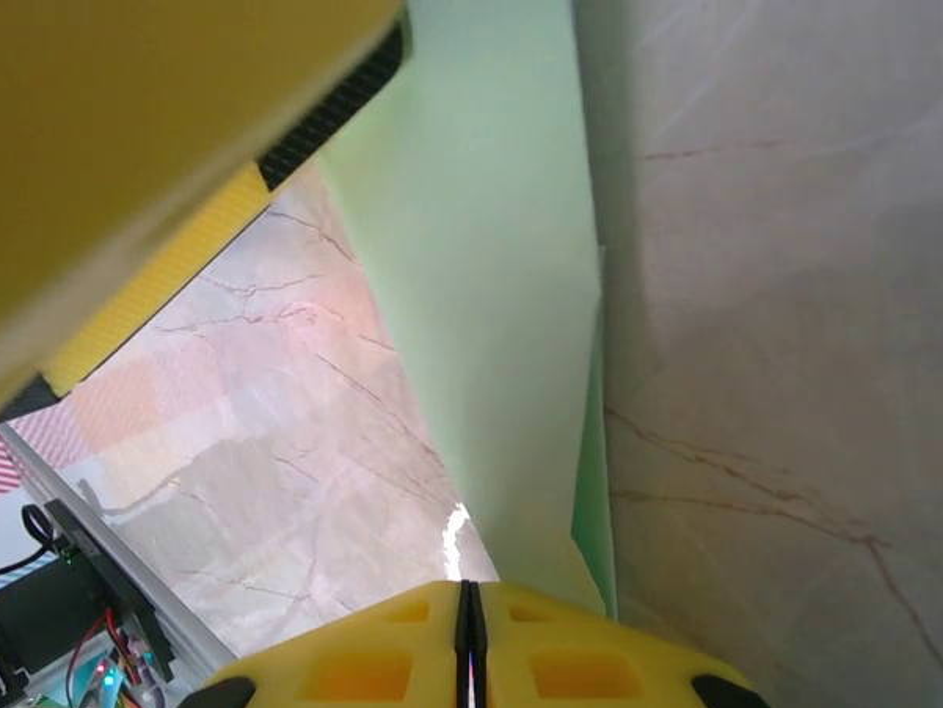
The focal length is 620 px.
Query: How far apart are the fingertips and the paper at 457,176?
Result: Approximately 0.06 m.
